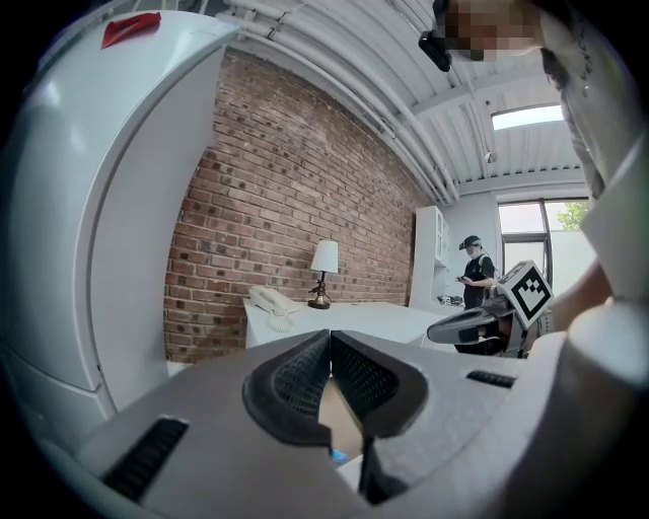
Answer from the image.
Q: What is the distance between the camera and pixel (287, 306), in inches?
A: 23.5in.
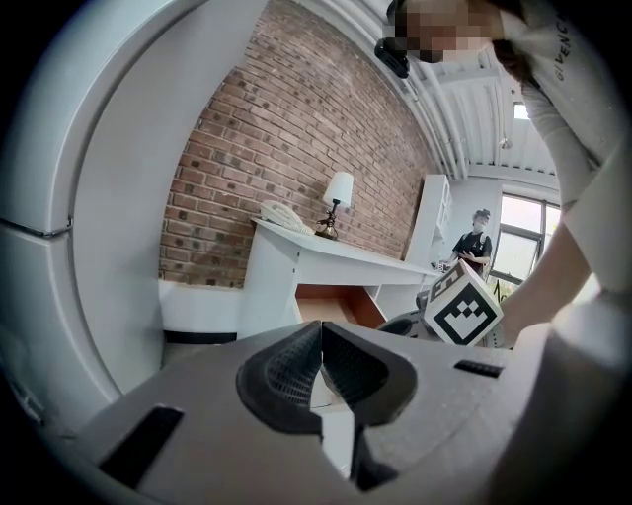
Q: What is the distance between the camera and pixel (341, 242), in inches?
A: 41.5in.
